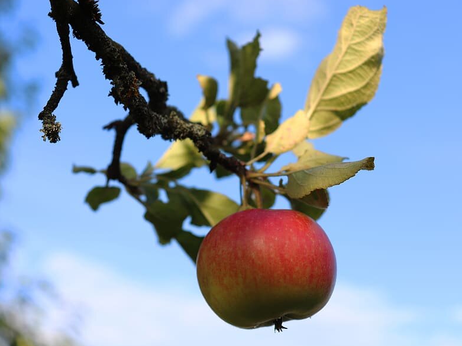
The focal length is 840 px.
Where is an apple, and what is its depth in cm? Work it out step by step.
Pixel: (266, 268)
Edge pixels: (196, 273), (336, 263)
Apparent size = sqrt((336 - 196)^2 + (273 - 263)^2) = 140 px
Actual size: about 7.1 cm
Distance = focal length * actual size / apparent size = 840 * 7.1 / 140 = 42.6 cm
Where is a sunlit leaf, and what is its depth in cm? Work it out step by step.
Pixel: (347, 71)
Edge pixels: (315, 137), (384, 7)
Apparent size = sqrt((384 - 315)^2 + (137 - 7)^2) = 147 px
Actual size: about 9.1 cm
Distance = focal length * actual size / apparent size = 840 * 9.1 / 147 = 52.0 cm
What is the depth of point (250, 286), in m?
0.417
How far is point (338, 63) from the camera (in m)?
0.518
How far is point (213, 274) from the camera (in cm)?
43.0
